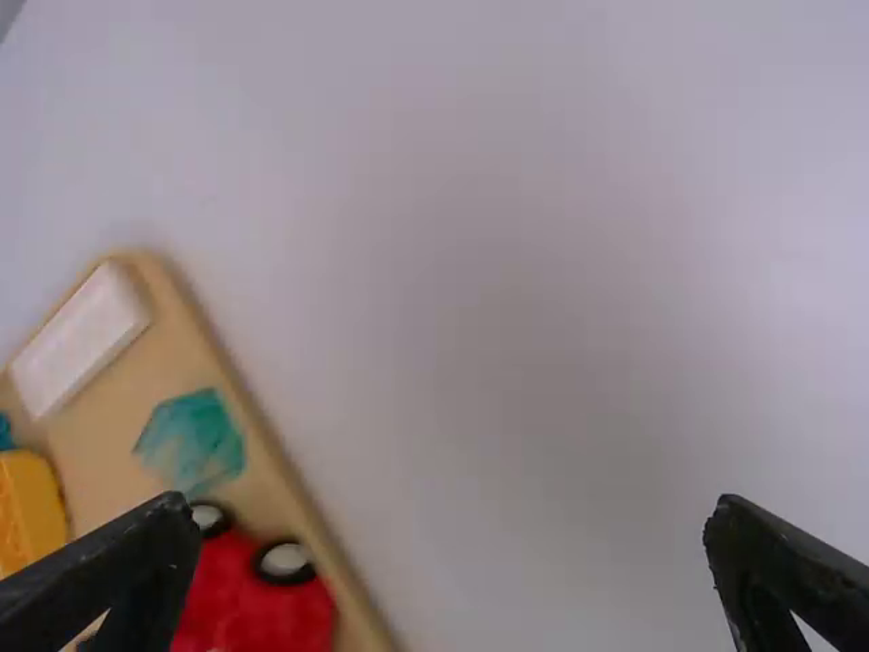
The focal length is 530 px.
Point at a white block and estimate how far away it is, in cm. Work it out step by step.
Pixel: (82, 340)
Edge pixels: (50, 318), (101, 369)
Size in the image = sqrt((101 - 50)**2 + (369 - 318)**2) = 72 px
Physical size ~ 3.5 cm
Distance from the camera = focal length * physical size / size in the image = 530 * 3.5 / 72 = 25.8 cm
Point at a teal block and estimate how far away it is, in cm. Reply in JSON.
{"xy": [193, 438], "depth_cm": 20.9}
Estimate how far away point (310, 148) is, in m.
0.200
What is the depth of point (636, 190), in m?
0.160
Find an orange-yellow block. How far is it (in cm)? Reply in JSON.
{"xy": [30, 510], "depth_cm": 27.3}
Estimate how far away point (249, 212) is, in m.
0.215
